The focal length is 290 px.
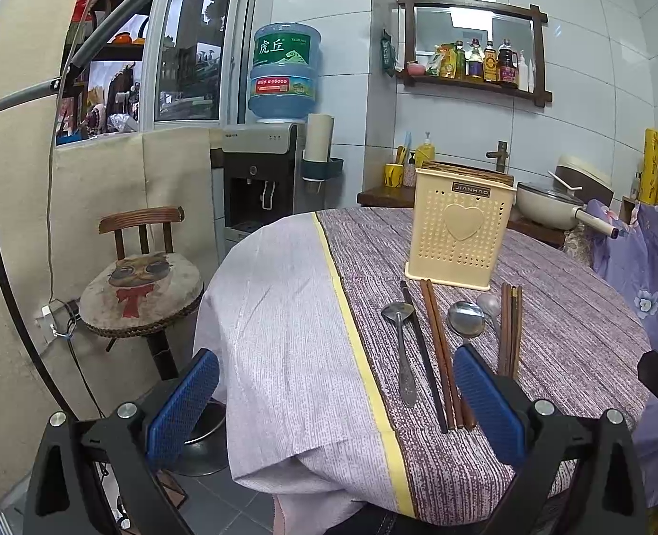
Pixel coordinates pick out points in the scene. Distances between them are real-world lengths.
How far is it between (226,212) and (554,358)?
112.8 cm

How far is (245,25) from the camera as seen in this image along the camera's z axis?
88.5cm

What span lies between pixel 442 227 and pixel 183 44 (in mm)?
1157

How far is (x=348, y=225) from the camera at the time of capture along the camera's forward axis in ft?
2.03

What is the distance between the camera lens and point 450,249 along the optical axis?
0.38 m

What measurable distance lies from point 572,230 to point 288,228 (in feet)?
3.11

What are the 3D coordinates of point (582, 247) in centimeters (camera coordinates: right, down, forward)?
(87.7, -6.7, 71.7)

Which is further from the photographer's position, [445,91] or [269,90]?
[445,91]

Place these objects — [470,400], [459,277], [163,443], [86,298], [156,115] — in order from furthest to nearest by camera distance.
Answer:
[156,115] → [86,298] → [459,277] → [470,400] → [163,443]

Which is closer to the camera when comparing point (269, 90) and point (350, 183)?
point (269, 90)

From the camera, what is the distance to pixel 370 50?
0.88m

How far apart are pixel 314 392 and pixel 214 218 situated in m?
1.02

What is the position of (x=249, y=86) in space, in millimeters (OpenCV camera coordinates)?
(-309, -695, 932)

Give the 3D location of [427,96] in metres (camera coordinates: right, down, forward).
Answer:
(0.479, -0.836, 1.187)

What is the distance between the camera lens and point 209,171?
100.7 cm

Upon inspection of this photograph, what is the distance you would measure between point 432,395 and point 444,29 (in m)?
1.58

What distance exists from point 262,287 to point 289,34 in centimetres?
93.1

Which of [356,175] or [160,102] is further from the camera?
[356,175]

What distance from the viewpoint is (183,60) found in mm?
806

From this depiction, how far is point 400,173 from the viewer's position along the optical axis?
1.25m

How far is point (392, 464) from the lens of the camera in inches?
6.12

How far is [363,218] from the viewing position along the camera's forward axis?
27.33 inches

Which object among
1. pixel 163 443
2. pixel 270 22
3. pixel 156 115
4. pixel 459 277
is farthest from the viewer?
pixel 270 22
